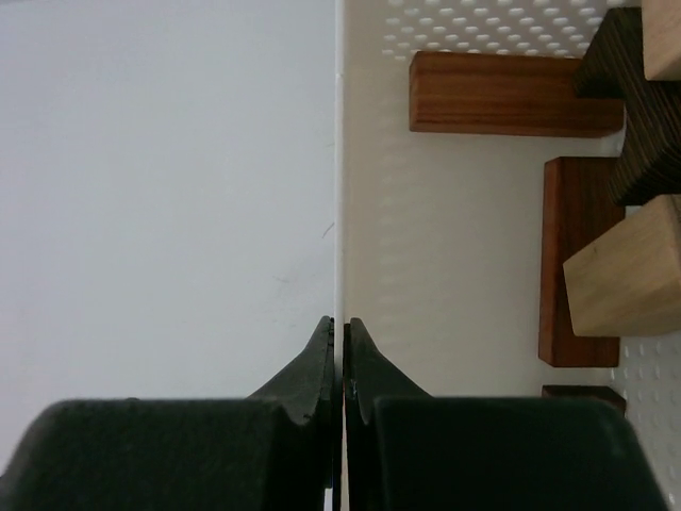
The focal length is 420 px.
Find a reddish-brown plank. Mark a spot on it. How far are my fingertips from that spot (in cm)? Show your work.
Where the fingertips would meet: pixel (340, 324), depth: about 14.9 cm
Reddish-brown plank: pixel (462, 93), depth: about 17.5 cm
Ahead = object depth - fingertip depth = 17.5 - 14.9 = 2.6 cm
Right of the fingertips: about 5.1 cm
Down from the fingertips: about -9.3 cm
Total distance = sqrt(ahead^2 + right^2 + down^2) = sqrt(2.6^2 + 5.1^2 + (-9.3)^2) = 10.9 cm
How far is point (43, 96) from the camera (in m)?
0.629
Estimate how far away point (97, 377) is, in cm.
65.2
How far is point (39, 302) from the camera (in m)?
0.638
